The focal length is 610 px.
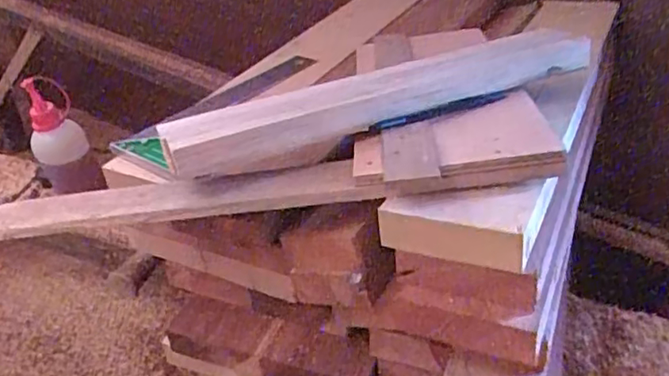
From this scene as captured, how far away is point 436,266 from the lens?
47.1 cm

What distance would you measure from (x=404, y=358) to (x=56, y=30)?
1.364m

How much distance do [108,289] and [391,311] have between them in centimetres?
67.6

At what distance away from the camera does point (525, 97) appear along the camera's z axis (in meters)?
0.583

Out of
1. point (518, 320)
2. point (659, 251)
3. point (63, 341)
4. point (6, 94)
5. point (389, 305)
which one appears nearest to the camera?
point (518, 320)

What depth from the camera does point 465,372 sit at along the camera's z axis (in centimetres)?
49.9

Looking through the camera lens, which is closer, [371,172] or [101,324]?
[371,172]

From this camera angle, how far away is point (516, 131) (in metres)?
0.522

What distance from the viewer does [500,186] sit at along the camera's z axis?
0.479 meters

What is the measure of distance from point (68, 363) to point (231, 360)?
50.0 cm

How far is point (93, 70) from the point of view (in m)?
1.600

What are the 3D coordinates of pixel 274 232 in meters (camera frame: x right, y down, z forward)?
(-0.053, 0.040, 0.538)

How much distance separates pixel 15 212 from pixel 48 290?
0.566 metres

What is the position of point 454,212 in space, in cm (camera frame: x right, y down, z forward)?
(9.0, 1.8, 45.4)

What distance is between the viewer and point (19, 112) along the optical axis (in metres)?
1.953

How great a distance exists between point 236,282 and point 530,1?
2.358 feet

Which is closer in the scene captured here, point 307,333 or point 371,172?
point 371,172

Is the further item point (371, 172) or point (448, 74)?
point (448, 74)

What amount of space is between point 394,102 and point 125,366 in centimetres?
67.8

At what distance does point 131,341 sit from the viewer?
982 millimetres

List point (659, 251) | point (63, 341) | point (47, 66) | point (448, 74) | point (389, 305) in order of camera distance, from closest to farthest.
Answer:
point (389, 305) → point (448, 74) → point (659, 251) → point (63, 341) → point (47, 66)

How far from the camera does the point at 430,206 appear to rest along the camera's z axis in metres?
0.464

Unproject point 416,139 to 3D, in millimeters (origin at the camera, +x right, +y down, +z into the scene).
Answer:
(70, -42, 521)
